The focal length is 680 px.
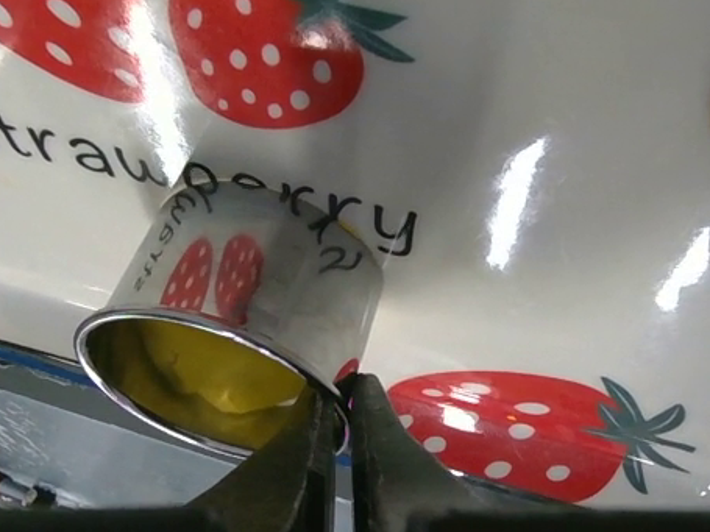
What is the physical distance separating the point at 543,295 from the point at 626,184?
0.121 ft

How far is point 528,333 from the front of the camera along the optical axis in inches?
6.06

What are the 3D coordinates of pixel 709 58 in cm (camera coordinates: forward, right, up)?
(8.7, 4.5, 2.6)

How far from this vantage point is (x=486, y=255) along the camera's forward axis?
5.32 inches

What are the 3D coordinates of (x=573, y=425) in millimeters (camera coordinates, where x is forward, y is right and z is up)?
(185, 61, -44)

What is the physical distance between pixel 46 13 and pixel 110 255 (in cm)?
8.2

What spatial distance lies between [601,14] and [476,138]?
0.093 feet

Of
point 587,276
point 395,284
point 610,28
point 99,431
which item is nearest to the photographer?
point 610,28

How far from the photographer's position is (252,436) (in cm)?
16.0

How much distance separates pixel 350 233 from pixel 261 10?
0.052 metres

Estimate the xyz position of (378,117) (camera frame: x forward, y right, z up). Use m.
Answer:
(0.114, 0.004, 0.024)

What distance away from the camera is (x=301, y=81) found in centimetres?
11.2

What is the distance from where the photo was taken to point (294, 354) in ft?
0.401

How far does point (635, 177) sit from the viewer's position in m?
0.107

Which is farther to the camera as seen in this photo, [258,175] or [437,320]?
[437,320]

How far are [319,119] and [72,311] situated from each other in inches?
5.68

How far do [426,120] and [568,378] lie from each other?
0.280 feet

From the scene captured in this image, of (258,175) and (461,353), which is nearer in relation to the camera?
(258,175)

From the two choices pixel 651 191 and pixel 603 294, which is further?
pixel 603 294

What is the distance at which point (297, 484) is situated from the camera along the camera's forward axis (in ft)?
0.273

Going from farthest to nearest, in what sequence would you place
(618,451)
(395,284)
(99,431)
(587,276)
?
(99,431) > (618,451) > (395,284) > (587,276)

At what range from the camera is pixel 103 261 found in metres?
0.190

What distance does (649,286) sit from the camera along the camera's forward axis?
0.128 m
